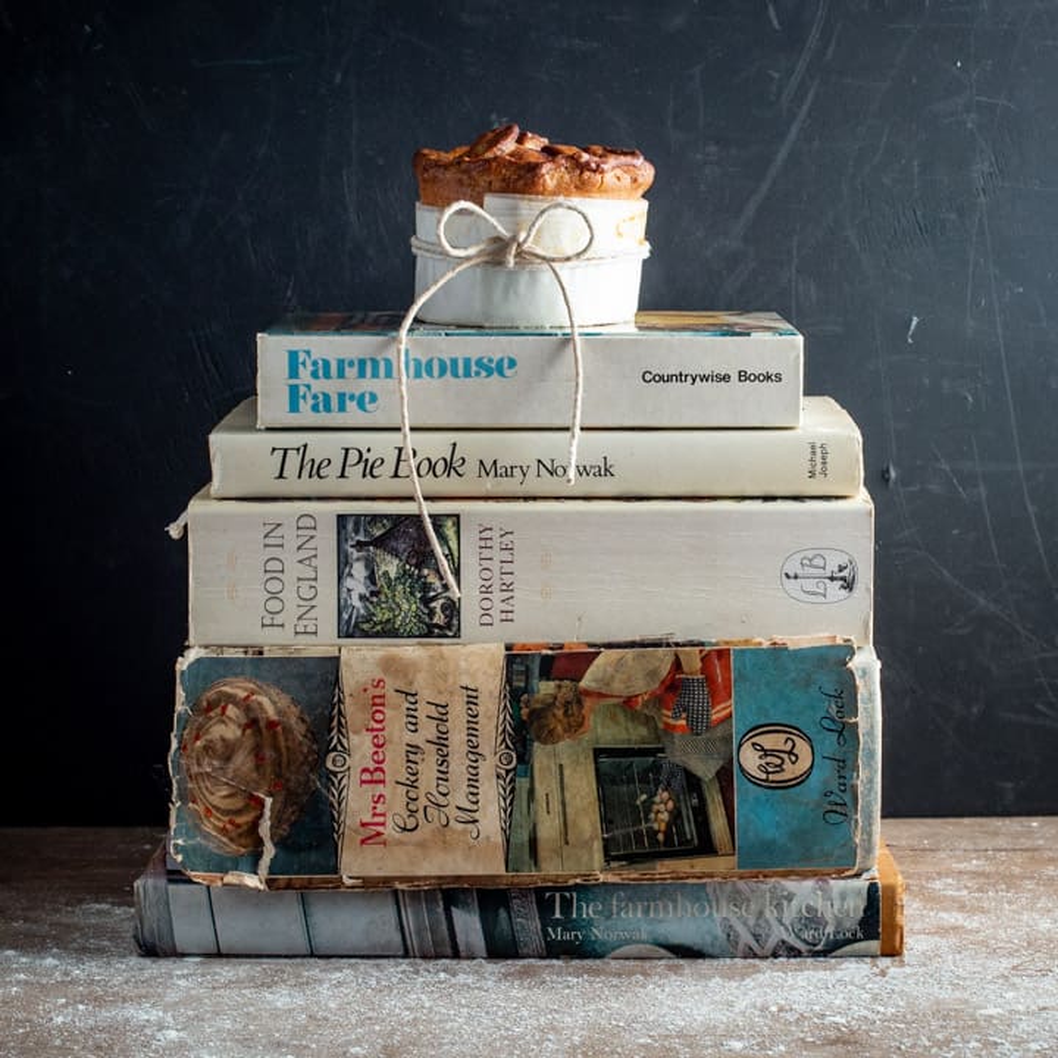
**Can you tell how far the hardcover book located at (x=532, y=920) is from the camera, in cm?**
About 82 cm.

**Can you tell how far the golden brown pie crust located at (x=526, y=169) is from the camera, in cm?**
About 81 cm.

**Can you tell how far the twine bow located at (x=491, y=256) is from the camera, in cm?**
About 81 cm.

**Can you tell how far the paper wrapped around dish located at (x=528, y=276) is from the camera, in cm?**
About 82 cm.

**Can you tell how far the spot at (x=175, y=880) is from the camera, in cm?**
About 82 cm.

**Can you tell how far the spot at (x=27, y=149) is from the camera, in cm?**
About 93 cm.

